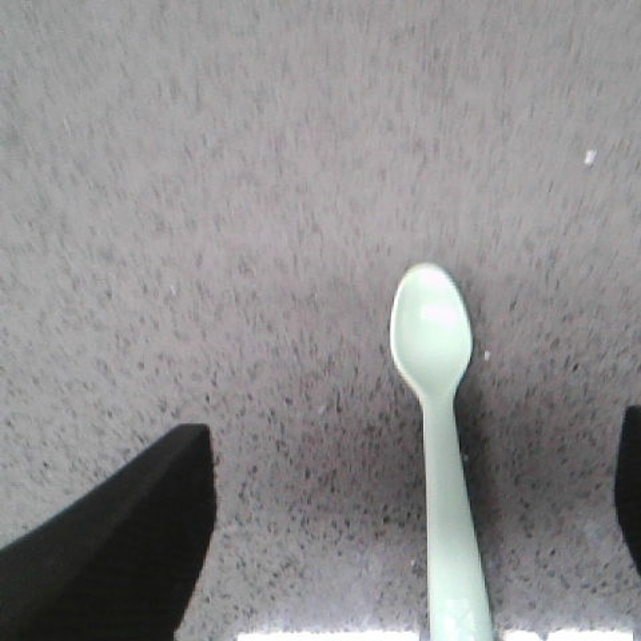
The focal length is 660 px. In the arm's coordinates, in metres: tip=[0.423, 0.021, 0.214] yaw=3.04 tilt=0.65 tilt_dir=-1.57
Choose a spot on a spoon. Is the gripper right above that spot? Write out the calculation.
Spoon: at (429, 327)
Where the gripper would land: (429, 465)
Error right in the picture ≈ -0.001 m
Error up in the picture ≈ 0.055 m
Picture right, in the arm's axes = (cos(yaw), sin(yaw)) = (cos(3.04), sin(3.04)) = (-0.995, 0.101)
Picture up, in the arm's axes = (-sin(yaw), cos(yaw)) = (-0.101, -0.995)
Move = error right · picture right + error up · picture up = -0.001 · (-0.995, 0.101) + 0.055 · (-0.101, -0.995) = (-0.005, -0.055) m
New position = tip + move = (0.423, 0.021) + (-0.005, -0.055) = (0.418, -0.034) m
Length of the move = √((-0.005)² + (-0.055)²) = 0.055 m
Lined up (within 0.02 m)? 0.055 ≥ 0.02, so no
